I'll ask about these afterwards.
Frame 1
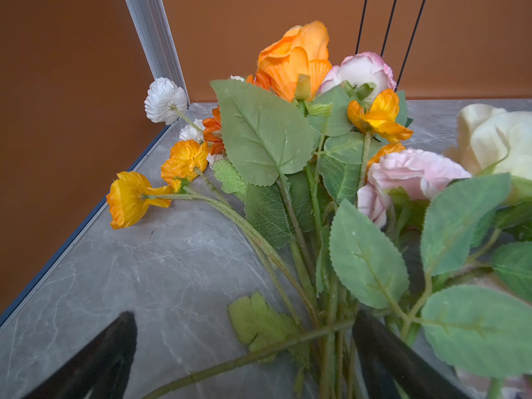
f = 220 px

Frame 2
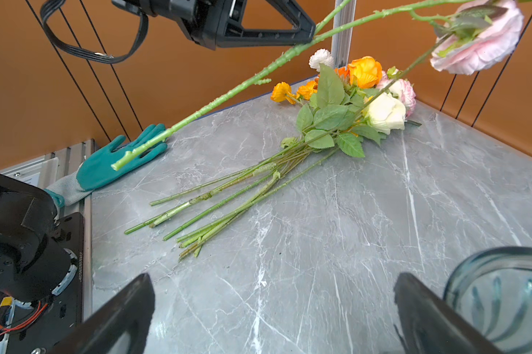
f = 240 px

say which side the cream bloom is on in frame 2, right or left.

right

